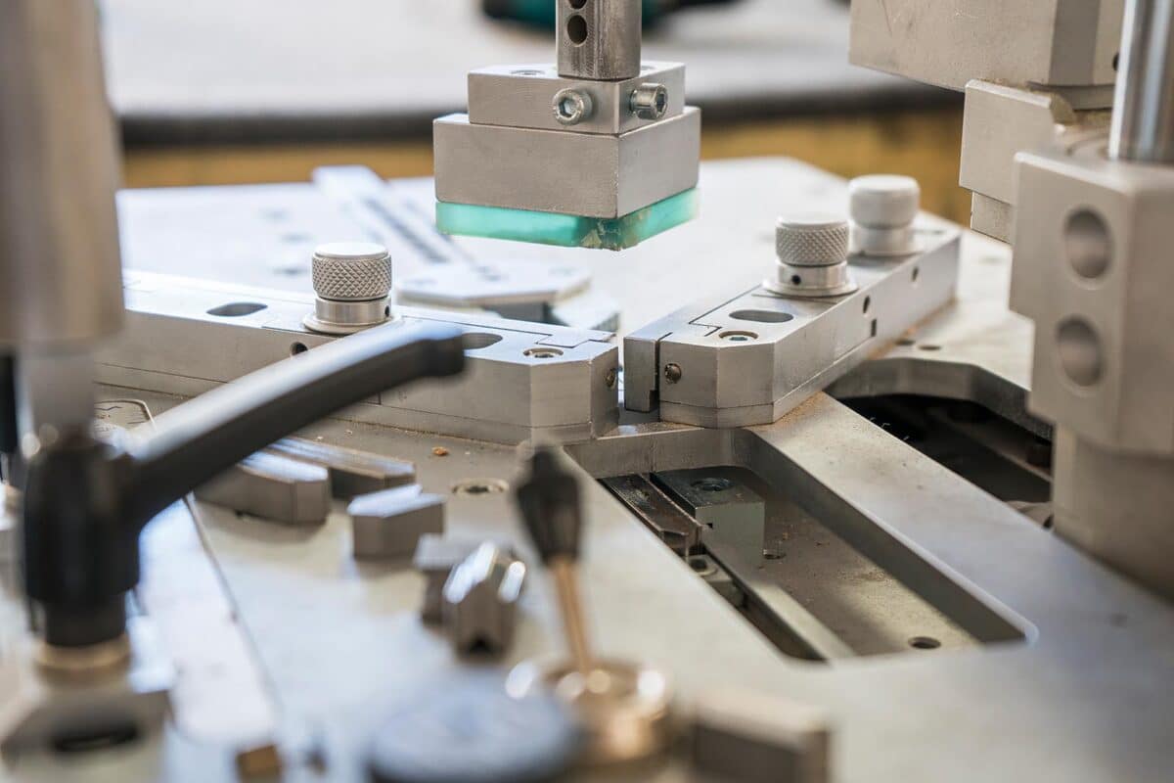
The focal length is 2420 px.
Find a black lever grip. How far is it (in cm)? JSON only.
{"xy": [180, 459], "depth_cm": 42.5}
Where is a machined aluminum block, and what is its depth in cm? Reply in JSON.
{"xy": [564, 165], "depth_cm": 54.8}
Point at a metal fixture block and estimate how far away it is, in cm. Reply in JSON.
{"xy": [456, 406], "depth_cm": 53.9}
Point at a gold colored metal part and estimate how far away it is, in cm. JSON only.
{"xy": [607, 706], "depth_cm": 40.7}
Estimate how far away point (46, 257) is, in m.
0.405
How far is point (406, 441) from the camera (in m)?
0.541
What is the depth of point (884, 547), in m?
0.496
